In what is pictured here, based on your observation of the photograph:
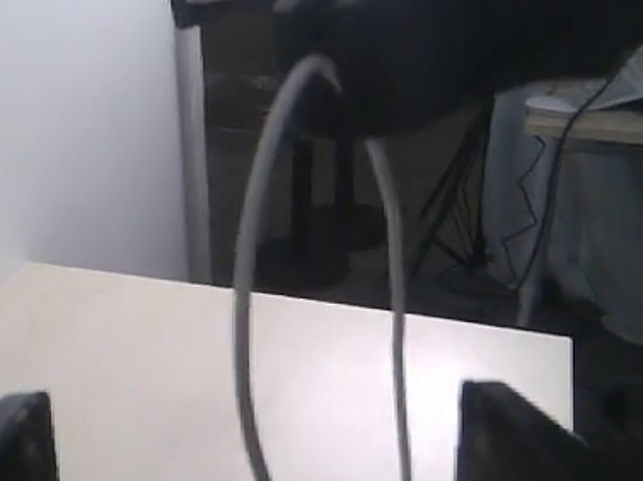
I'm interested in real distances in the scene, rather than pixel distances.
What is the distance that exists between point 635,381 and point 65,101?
1625 millimetres

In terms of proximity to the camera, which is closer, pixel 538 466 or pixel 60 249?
pixel 538 466

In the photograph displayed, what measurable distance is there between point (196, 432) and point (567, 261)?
181.3 cm

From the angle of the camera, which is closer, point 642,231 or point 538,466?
point 538,466

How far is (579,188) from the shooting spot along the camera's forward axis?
2.282 metres

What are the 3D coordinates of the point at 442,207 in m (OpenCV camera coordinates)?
(0.386, -0.107, 2.743)

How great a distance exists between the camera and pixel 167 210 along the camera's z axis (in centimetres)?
160.3

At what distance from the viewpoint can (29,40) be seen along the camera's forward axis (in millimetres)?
1063

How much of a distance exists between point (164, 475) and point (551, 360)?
0.438 m

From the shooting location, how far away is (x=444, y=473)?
77.6cm

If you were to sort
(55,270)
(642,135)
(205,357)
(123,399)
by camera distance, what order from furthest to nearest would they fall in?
(642,135) > (55,270) > (205,357) > (123,399)

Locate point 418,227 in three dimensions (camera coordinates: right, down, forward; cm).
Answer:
(32.1, -4.3, 283.6)

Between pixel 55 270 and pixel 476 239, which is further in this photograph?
pixel 476 239

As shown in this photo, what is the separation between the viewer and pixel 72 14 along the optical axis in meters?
1.158

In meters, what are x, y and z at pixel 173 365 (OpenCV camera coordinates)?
(-0.163, 0.138, 0.913)

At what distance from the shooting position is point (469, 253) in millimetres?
2659

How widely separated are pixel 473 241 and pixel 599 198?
1.661 feet

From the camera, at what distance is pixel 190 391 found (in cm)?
87.2

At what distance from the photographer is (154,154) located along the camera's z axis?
1502 mm

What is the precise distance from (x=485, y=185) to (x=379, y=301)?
1.535 ft

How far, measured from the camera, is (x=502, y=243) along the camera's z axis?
8.282 feet

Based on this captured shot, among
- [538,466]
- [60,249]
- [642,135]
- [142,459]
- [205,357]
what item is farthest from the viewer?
[642,135]

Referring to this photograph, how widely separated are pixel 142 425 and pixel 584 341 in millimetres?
1764
